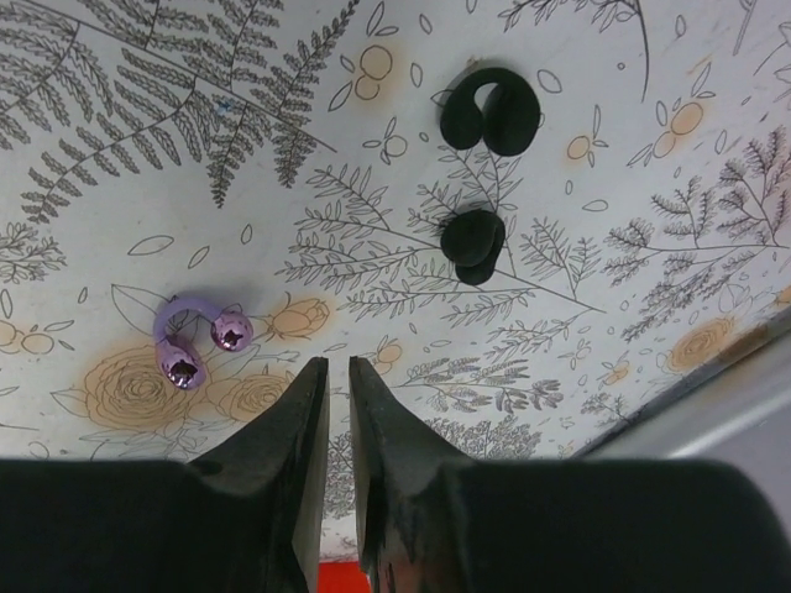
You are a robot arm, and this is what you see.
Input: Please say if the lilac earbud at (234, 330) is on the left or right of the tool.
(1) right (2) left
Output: 2
